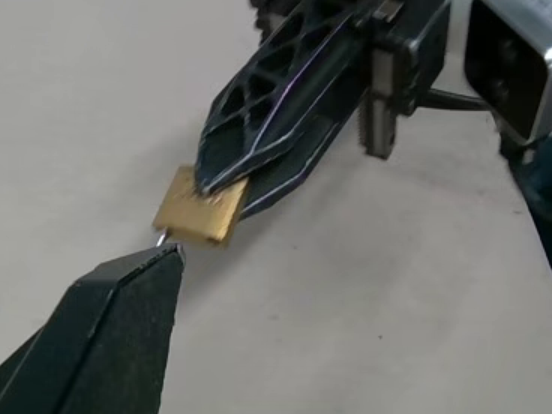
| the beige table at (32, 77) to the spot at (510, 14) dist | 22 centimetres |
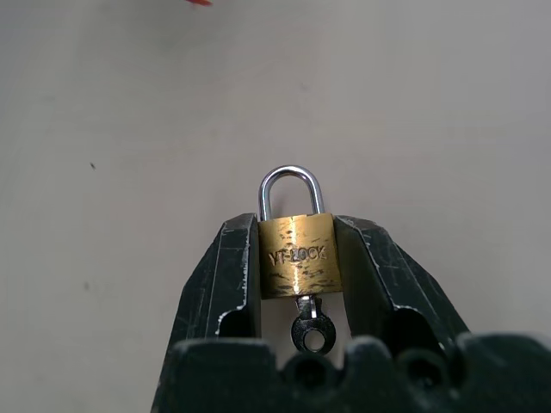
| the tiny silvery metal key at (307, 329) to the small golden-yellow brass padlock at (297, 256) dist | 2 centimetres |
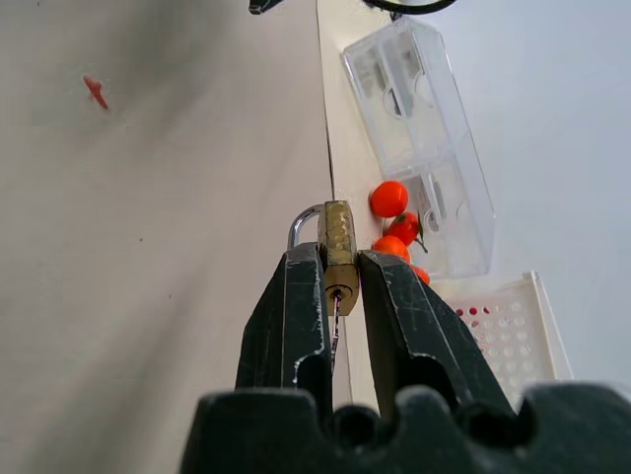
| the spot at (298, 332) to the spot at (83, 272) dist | 13 centimetres |
